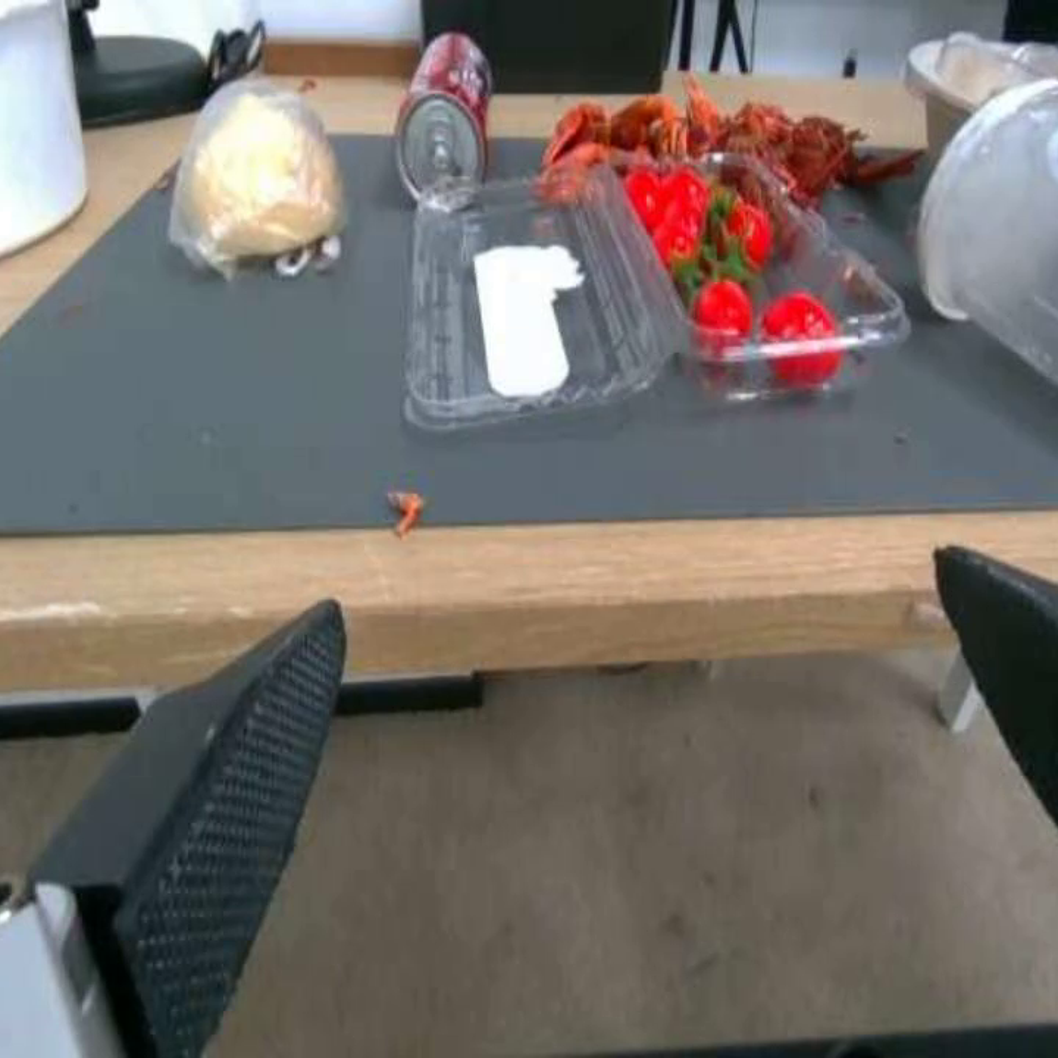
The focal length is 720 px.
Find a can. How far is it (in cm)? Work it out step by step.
Location: (441, 130)
Edges: (400, 113), (485, 118)
Span in pixels = √((485 - 400)² + (118 - 113)²) = 85 px
Real span ≈ 5.0 cm
Depth = focal length · real span / span in pixels = 720 · 5.0 / 85 = 42.4 cm
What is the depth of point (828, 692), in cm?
125.2
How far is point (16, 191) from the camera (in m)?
0.37
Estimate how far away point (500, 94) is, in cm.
66.8
